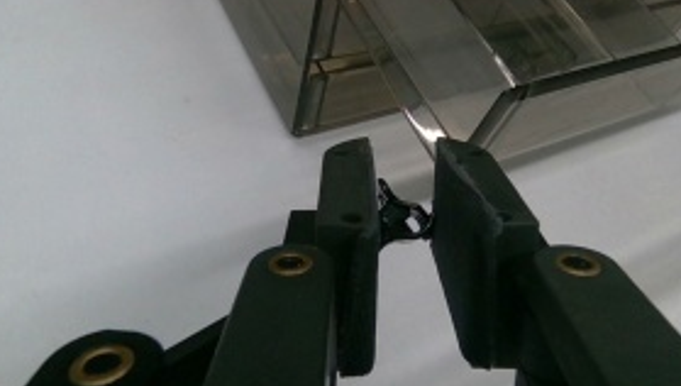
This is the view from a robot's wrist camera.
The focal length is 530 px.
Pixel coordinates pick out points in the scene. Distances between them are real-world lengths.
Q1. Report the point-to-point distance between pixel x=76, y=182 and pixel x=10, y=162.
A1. 23 millimetres

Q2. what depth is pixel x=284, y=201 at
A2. 191 millimetres

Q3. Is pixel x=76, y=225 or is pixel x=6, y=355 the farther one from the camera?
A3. pixel x=76, y=225

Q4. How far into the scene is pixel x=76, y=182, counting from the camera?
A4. 181 millimetres

